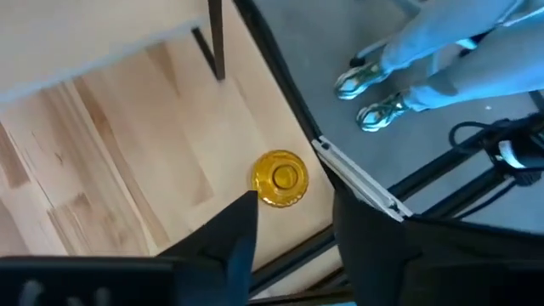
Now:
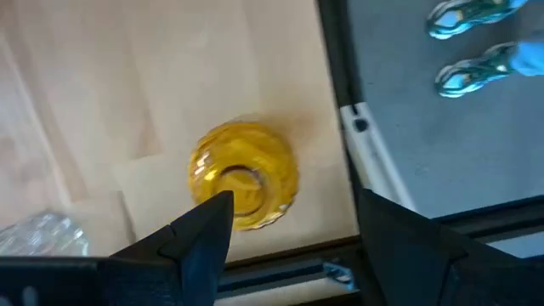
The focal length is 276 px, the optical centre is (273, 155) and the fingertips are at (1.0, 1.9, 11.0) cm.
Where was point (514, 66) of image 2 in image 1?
[407, 105]
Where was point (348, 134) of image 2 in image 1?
[321, 153]
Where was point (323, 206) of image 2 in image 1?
[321, 201]
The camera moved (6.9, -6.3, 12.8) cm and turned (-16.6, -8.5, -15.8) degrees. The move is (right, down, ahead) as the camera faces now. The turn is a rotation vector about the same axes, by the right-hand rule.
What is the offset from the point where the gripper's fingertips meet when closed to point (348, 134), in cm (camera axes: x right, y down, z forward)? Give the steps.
Match in image 1: (321, 153)
Lens distortion: small
Without the rotation = (321, 153) rotated by (16.6, 8.5, 15.8) degrees = (377, 90)
Shift in y = 90 − 134 = -44 px
Pixels from centre = 90 − 155 = -65 px
Depth = (focal length × move down − pixels from centre × move ahead) / shift = (276 × (-6.3) − (-65) × 12.8) / (-44) = (-1738.8 − (-832)) / (-44) = -906.8 / (-44) = 20.6 cm
Right of the camera = (x − centre x) × depth / focal length = (348 − 273) × 20.6 / 276 = 5.6 cm
Down from the camera = (y − centre y) × depth / focal length = (134 − 155) × 20.6 / 276 = -1.6 cm
Offset = (right, down, depth) − fingertips = (5.6, -1.6, 20.6) − (1.0, 1.9, 11.0) = (4.6, -3.5, 9.6) cm
Would the fingertips close on that exact spot? no
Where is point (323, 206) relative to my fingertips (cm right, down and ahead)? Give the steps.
Match in image 1: (321, 201)
Lens distortion: small
Without the rotation = (321, 201) rotated by (16.6, 8.5, 15.8) degrees = (360, 139)
Shift in y = 139 − 206 = -67 px
Pixels from centre = 139 − 155 = -16 px
Depth = (focal length × move down − pixels from centre × move ahead) / shift = (276 × (-6.3) − (-16) × 12.8) / (-67) = (-1738.8 − (-204.8)) / (-67) = -1534 / (-67) = 22.9 cm
Right of the camera = (x − centre x) × depth / focal length = (323 − 273) × 22.9 / 276 = 4.1 cm
Down from the camera = (y − centre y) × depth / focal length = (206 − 155) × 22.9 / 276 = 4.2 cm
Offset = (right, down, depth) − fingertips = (4.1, 4.2, 22.9) − (1.0, 1.9, 11.0) = (3.1, 2.3, 11.9) cm
Would the fingertips close on that exact spot? no
